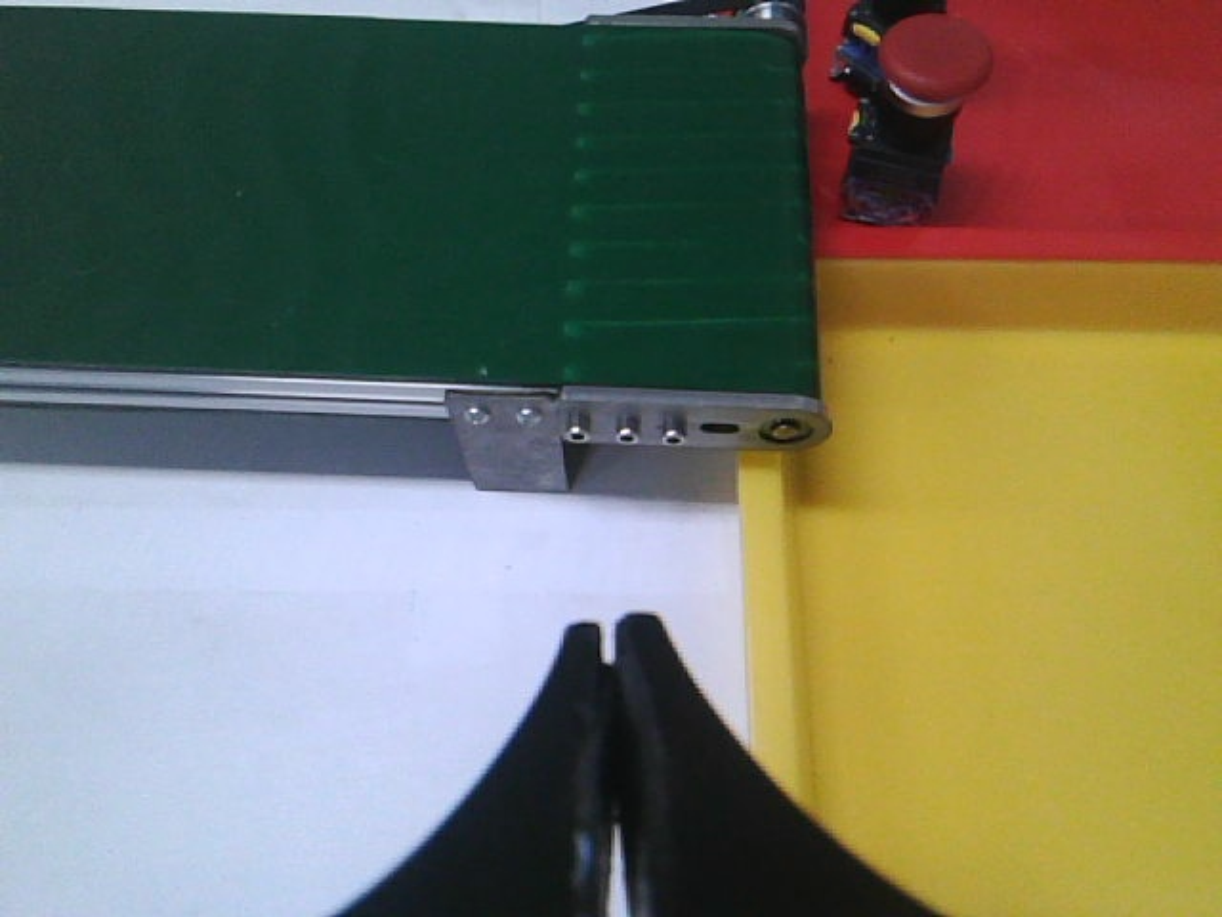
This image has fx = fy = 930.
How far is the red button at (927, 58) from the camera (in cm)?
30.7
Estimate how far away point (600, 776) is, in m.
0.083
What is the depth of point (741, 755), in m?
0.083
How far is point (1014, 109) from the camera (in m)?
0.418
